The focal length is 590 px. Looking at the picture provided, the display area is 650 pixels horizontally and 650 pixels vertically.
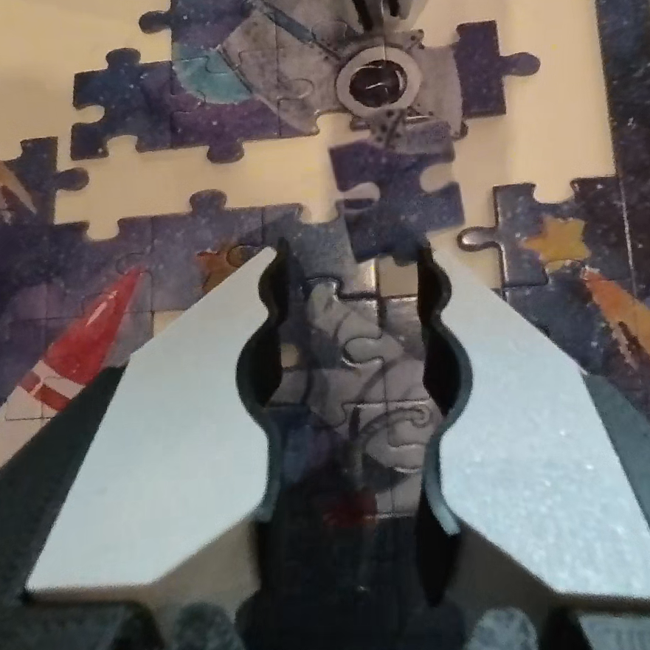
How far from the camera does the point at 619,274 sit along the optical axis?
14.5 cm

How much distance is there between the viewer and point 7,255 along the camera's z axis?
0.176 meters

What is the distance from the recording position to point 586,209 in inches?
5.84

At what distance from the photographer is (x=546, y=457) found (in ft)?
0.255

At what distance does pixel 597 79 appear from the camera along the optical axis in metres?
0.152

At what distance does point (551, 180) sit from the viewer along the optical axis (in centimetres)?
15.1

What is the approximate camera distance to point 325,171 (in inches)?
6.39
